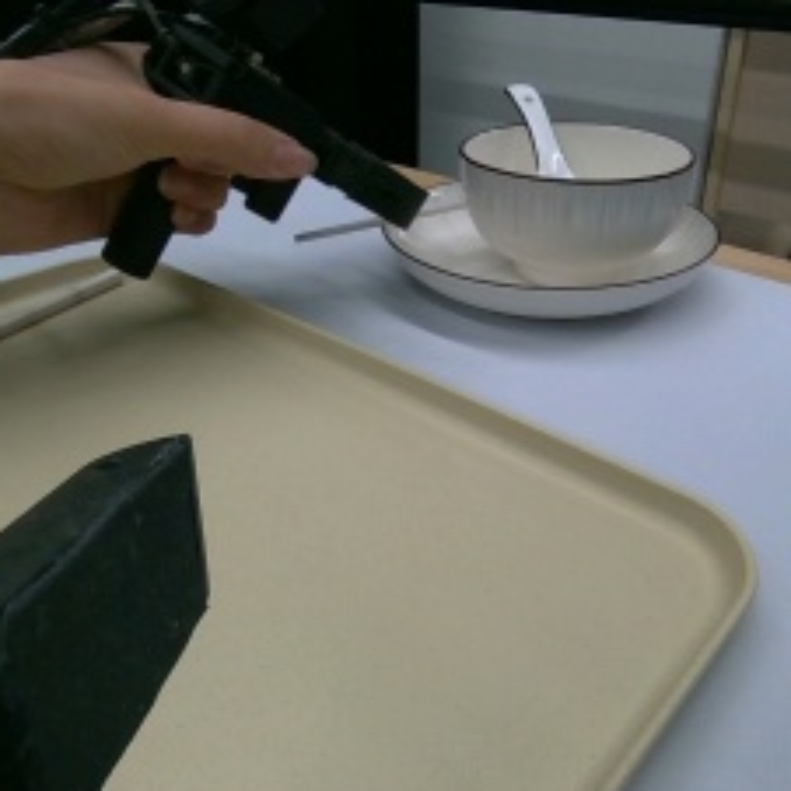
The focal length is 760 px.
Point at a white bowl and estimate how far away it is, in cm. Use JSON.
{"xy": [579, 225], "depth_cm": 34.1}
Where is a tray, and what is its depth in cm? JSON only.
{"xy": [481, 596], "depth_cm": 21.7}
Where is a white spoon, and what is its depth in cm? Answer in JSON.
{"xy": [523, 96], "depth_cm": 41.7}
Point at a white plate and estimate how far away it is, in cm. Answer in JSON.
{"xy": [523, 299], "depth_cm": 34.1}
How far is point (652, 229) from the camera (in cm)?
35.1
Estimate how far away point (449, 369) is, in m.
0.332
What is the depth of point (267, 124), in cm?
32.5
